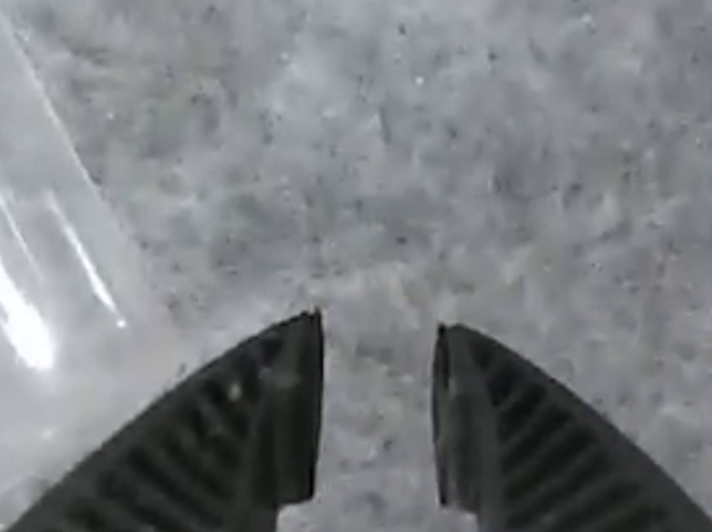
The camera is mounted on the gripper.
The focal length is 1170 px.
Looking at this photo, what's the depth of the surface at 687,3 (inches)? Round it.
Estimated at 6 inches.
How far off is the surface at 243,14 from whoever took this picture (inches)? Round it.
Maybe 6 inches.
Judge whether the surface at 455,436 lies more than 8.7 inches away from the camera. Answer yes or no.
no
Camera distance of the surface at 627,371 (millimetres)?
Roughly 152 millimetres from the viewpoint.
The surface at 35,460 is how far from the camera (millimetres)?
Around 152 millimetres.
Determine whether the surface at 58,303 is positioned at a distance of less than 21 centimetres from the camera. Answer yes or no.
yes
